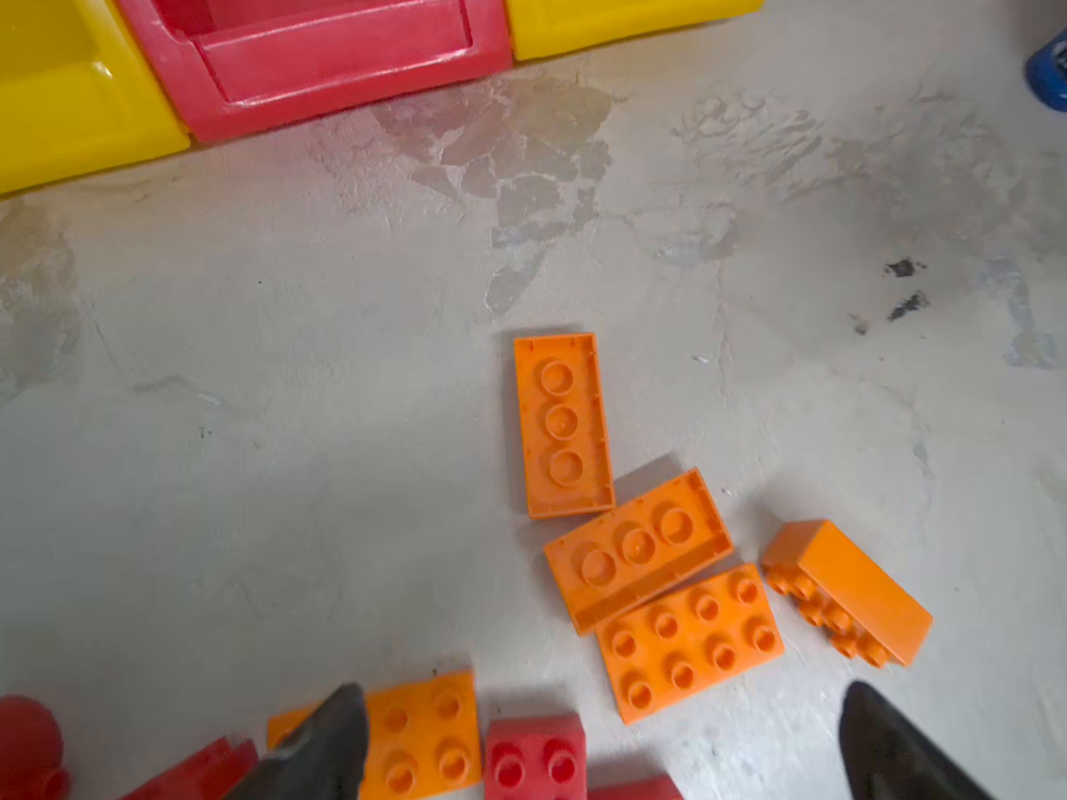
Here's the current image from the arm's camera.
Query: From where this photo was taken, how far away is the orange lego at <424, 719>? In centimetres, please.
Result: Estimated at 17.1 cm.
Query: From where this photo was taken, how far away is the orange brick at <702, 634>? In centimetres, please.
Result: Estimated at 18.9 cm.
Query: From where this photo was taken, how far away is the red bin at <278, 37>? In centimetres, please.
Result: Estimated at 18.3 cm.
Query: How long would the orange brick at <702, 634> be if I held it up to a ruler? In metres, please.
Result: I make the orange brick at <702, 634> about 0.063 m.
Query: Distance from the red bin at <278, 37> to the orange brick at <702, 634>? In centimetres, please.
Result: I get 24.6 cm.
